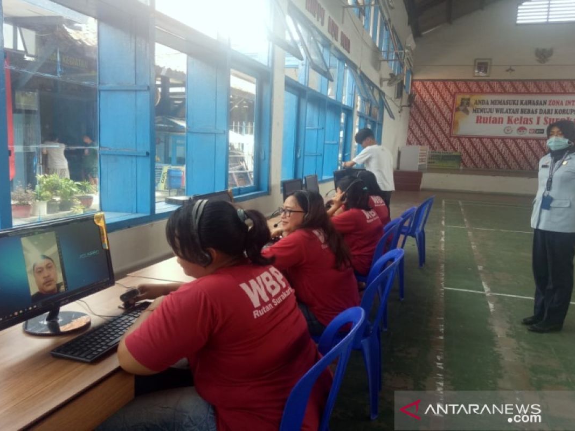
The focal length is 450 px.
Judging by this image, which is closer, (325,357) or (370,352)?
(325,357)

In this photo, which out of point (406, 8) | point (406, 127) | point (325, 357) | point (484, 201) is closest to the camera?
point (325, 357)

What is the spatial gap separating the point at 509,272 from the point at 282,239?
11.2 ft

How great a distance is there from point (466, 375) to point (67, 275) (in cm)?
212

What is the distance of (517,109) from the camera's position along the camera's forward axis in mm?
13937

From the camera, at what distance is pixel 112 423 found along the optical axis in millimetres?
1299

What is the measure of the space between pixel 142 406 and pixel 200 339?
0.38 metres

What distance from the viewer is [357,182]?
288cm

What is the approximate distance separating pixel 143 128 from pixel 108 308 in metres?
1.35

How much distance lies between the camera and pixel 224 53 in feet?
11.2

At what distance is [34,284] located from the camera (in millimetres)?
1394

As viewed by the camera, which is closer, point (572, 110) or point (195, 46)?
point (195, 46)

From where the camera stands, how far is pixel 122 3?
2426 mm

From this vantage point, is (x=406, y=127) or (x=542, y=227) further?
(x=406, y=127)

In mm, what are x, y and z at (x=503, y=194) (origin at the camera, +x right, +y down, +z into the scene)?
(5949, -571, 12251)

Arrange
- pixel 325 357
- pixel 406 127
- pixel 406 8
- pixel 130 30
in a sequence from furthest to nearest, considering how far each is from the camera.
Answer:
pixel 406 127, pixel 406 8, pixel 130 30, pixel 325 357

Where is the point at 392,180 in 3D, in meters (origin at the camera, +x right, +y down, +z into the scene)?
(1.33, -0.44, 5.66)

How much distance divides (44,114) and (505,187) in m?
12.4

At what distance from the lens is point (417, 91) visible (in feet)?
48.6

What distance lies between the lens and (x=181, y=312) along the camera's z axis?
1090 mm

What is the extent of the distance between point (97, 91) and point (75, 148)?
0.40 meters

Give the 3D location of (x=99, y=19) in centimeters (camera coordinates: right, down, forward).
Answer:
(-108, -114, 262)

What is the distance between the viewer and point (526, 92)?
13792 millimetres
